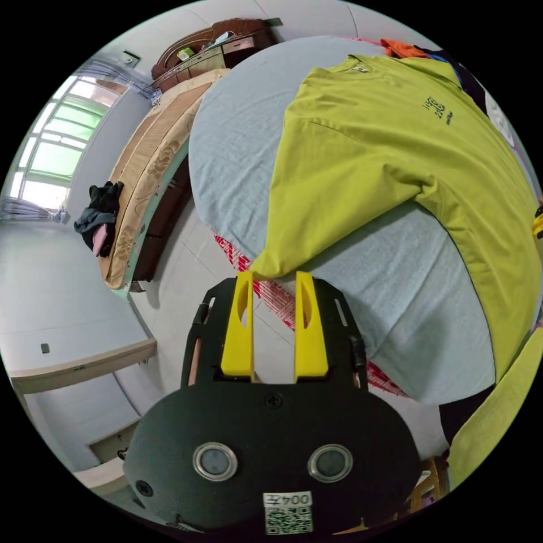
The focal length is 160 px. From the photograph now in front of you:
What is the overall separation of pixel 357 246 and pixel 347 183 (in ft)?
0.25

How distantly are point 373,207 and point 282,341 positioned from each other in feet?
3.81

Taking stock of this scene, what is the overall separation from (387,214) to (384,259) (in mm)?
59

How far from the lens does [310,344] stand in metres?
0.07

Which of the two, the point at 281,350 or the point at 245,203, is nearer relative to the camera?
the point at 245,203

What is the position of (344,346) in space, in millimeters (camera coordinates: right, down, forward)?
(35, 34, 71)

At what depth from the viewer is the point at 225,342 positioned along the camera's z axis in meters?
0.07

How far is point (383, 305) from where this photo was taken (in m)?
0.17

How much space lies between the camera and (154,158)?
2.700 ft

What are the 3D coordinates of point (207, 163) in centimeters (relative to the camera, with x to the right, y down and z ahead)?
(-13.3, -22.5, 25.1)

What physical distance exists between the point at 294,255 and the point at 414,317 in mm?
181

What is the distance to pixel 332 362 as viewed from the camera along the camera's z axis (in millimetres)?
64

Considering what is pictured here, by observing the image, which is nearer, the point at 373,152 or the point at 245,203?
the point at 373,152

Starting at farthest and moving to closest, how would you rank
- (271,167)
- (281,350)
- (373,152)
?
(281,350) > (271,167) > (373,152)

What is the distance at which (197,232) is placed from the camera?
4.208 feet

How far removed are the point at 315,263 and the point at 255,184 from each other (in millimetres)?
150

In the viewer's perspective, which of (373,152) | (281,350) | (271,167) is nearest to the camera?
(373,152)

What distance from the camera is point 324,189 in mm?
161

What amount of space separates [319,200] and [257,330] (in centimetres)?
116.6

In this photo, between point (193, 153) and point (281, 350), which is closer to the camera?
point (193, 153)

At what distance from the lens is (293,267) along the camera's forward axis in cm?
17.8

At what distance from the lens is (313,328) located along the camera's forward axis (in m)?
0.08

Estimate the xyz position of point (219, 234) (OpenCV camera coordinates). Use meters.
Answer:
(-0.089, -0.069, 0.244)
